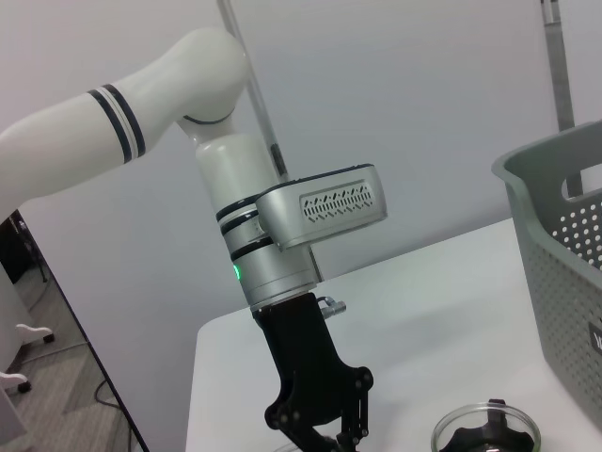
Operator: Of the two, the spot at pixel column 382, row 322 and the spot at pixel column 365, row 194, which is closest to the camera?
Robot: The spot at pixel column 365, row 194.
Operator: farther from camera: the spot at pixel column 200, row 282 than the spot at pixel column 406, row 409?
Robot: Yes
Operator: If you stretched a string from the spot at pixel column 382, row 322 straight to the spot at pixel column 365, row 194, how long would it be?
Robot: Roughly 27.1 centimetres.
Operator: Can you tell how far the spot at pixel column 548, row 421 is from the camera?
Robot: It's roughly 45.3 centimetres from the lens.
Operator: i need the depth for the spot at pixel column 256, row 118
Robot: Somewhere near 74.2 centimetres.
